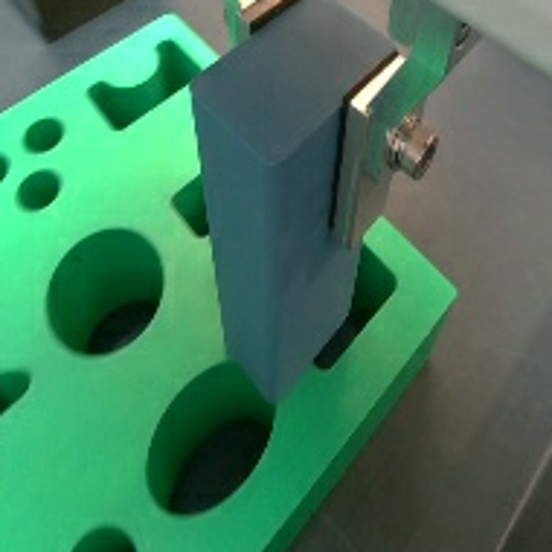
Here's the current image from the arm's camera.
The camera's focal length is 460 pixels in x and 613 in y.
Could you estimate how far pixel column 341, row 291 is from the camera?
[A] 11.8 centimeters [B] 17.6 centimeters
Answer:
B
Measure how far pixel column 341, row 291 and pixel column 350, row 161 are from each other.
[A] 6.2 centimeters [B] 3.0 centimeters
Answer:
A
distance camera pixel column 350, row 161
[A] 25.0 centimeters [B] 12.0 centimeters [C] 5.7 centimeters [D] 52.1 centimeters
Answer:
B
